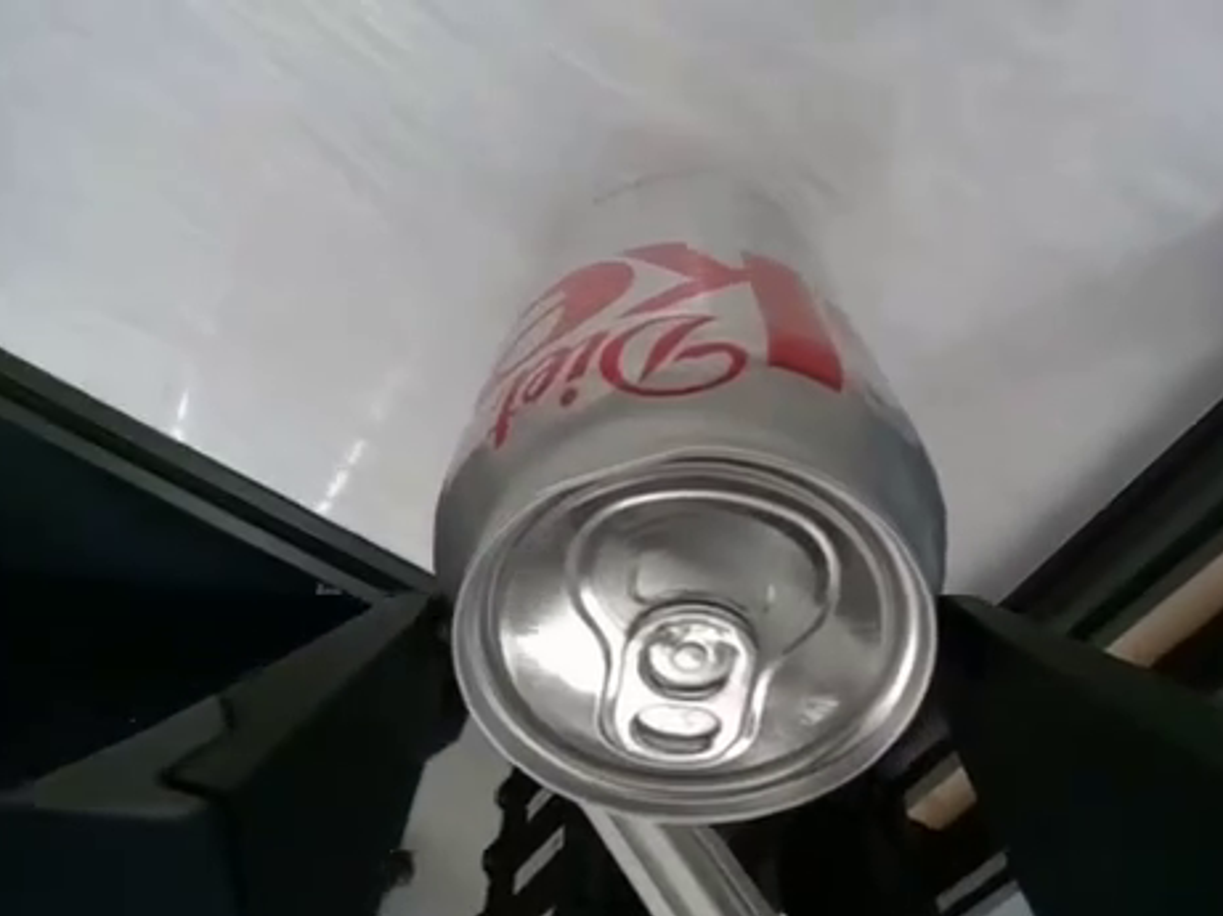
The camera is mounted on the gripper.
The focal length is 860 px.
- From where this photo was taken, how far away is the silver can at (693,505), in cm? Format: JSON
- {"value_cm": 9.1}
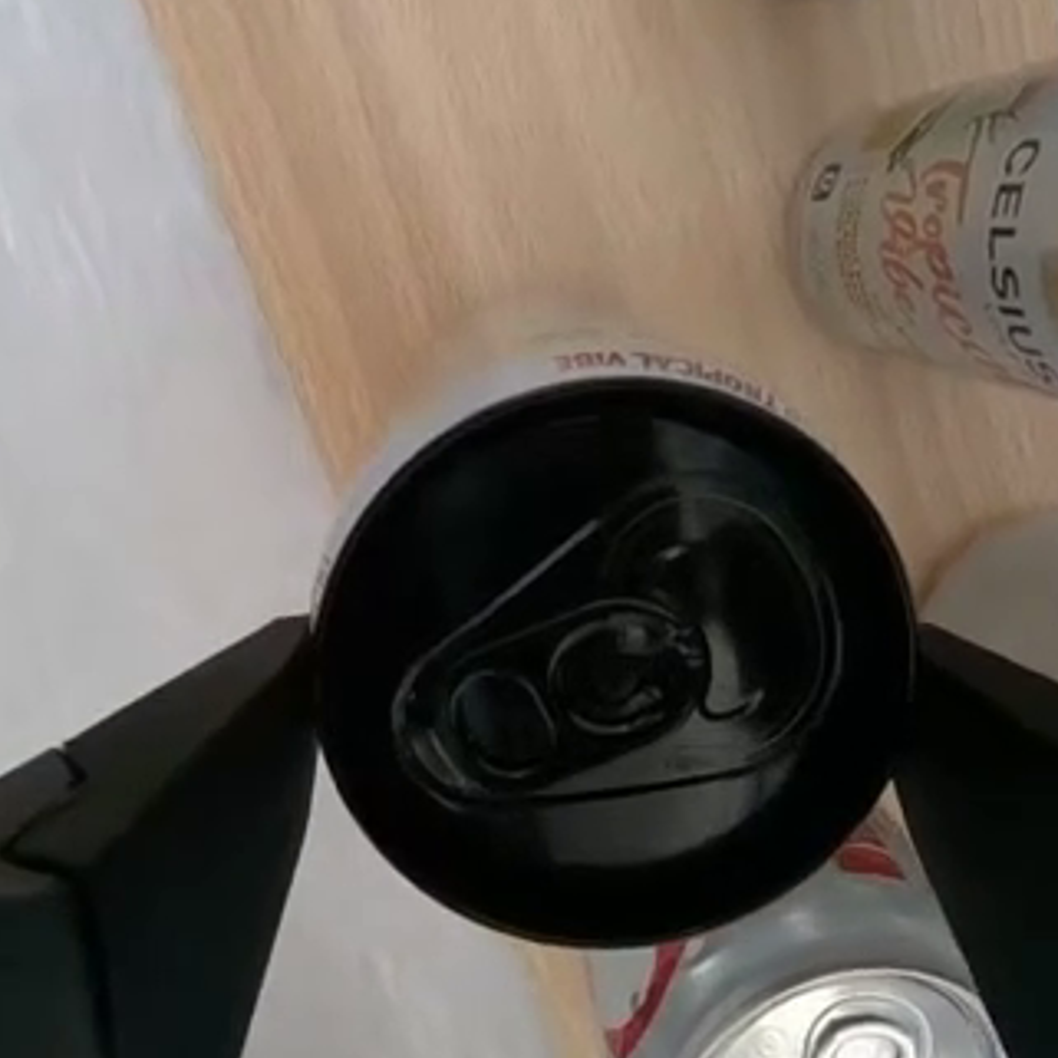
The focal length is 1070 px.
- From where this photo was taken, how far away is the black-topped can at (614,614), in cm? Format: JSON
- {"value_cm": 9.6}
